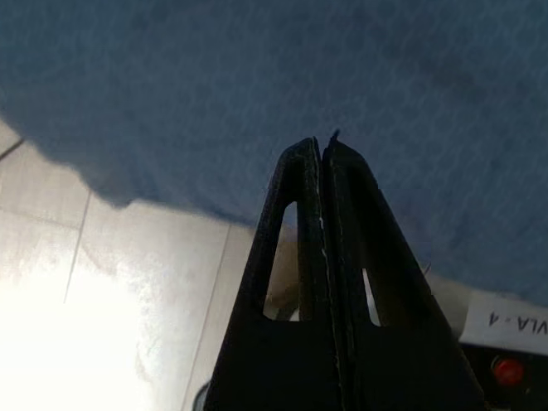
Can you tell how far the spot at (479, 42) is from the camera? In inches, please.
That's 6.8 in.
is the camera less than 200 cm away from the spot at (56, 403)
yes
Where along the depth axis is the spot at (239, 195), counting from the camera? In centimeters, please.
Approximately 22.7 cm.
